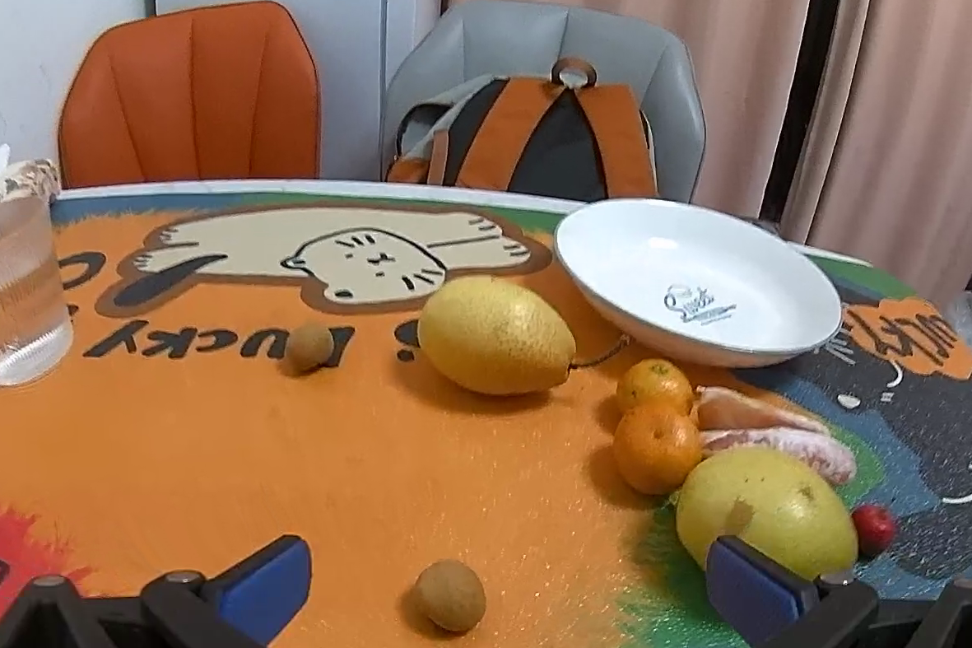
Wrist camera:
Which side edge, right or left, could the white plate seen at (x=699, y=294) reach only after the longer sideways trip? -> left
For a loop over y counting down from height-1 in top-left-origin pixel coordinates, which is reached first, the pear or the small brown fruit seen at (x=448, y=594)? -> the small brown fruit
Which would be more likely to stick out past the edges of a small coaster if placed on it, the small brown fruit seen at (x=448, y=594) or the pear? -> the pear
